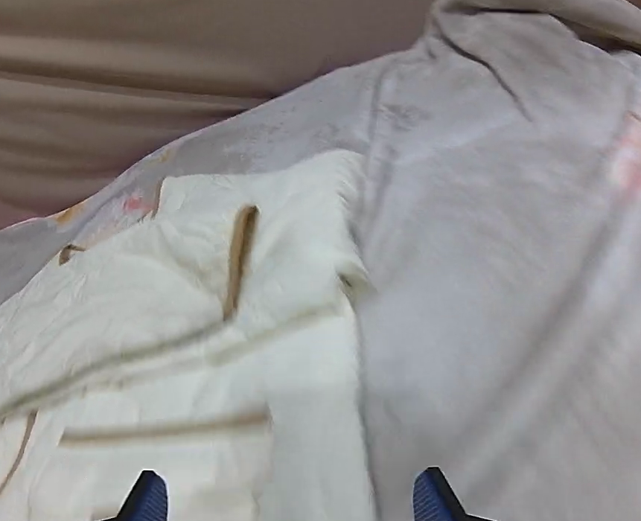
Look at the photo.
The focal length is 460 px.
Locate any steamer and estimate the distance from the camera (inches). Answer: I can't spot any steamer.
Point to the grey cloth, then give the depth in inches. Answer: (548, 13), 17.1 in
Where in the image do you see any sheet, and how far from the camera (in inches)? Answer: (585, 348), 7.2 in
